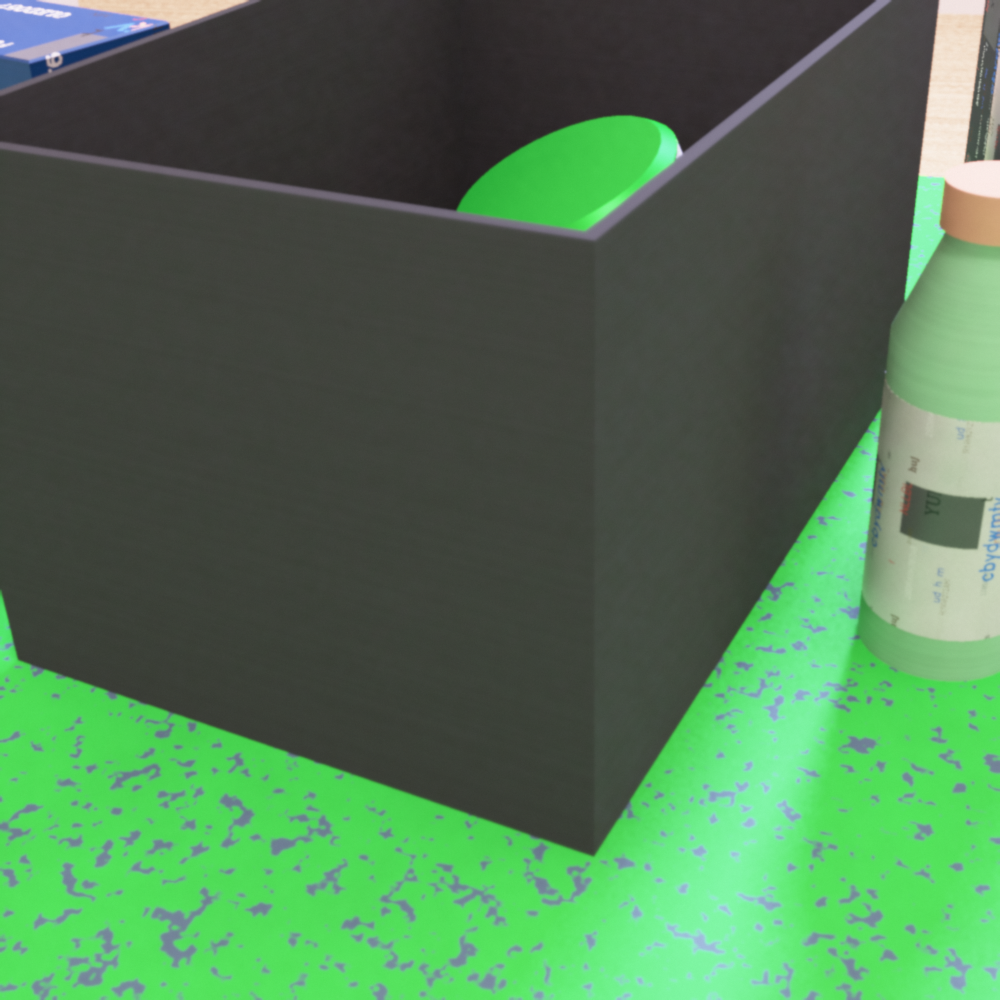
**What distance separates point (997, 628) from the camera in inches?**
About 17.3 in.

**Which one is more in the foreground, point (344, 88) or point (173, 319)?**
Point (173, 319) is closest.

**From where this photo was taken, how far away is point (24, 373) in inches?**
Roughly 15.9 in.

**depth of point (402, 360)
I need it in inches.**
Maybe 13.4 in.

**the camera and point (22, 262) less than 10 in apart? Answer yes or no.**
No.

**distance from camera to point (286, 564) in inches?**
That's 15.4 in.

